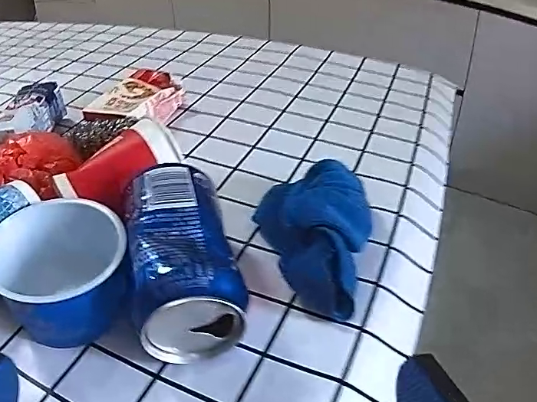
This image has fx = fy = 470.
the crushed blue drink can max extent: 114 millimeters
the crushed blue drink can measured width: 52 millimeters
the crushed blue drink can z-depth: 227 millimeters
